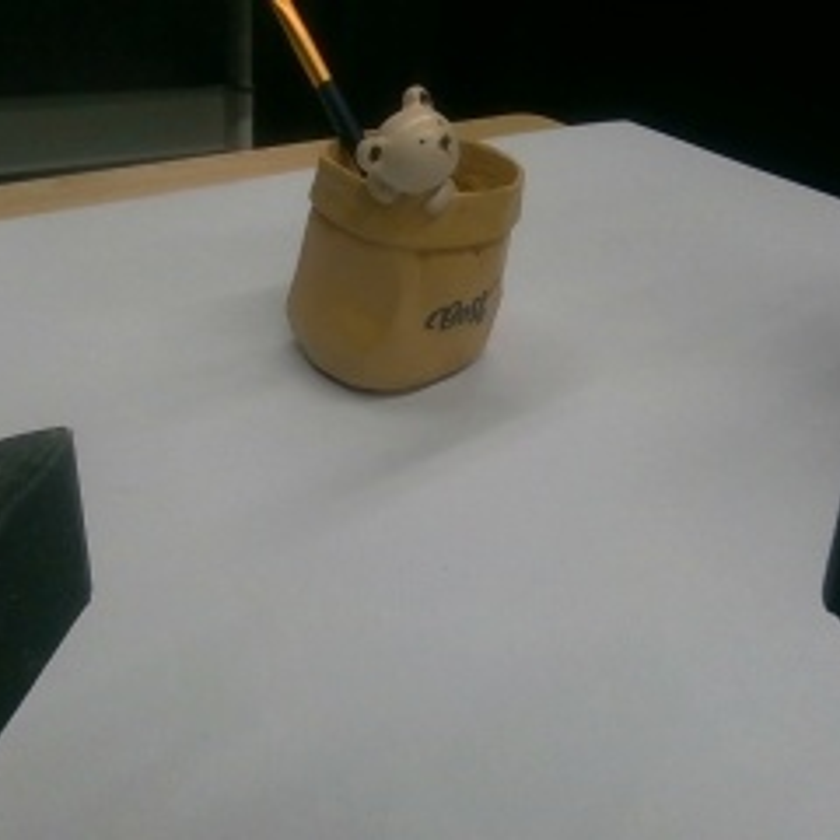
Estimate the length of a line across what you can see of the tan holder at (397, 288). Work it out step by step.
True span ≈ 7.2 cm
Edge pixels: (307, 241), (499, 283)
Apparent span = √((499 - 307)² + (283 - 241)²) = 197 px
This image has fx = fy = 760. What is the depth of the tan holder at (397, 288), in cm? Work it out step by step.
Distance from the camera = focal length × true span / apparent span = 760 × 7.2 / 197 = 27.8 cm
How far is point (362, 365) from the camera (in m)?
0.279
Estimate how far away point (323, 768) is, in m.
0.170
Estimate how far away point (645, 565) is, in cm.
23.3
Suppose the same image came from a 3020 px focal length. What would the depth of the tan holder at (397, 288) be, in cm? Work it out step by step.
Distance from the camera = focal length × true span / apparent span = 3020 × 7.2 / 197 = 110.4 cm
